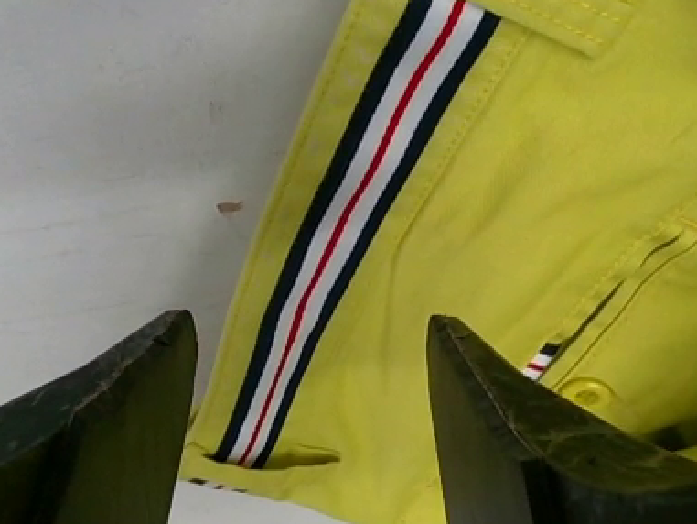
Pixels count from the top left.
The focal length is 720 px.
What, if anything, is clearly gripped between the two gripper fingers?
Nothing; the fingers are apart
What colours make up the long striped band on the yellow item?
The band has dark navy edges, white inner stripes and a red central stripe.
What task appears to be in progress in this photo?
Handling a garment, possibly folding it
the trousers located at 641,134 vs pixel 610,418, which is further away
Pixel 610,418, by depth.
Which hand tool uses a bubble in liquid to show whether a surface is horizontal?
A spirit level
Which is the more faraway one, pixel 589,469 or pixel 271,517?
Looks like pixel 271,517.
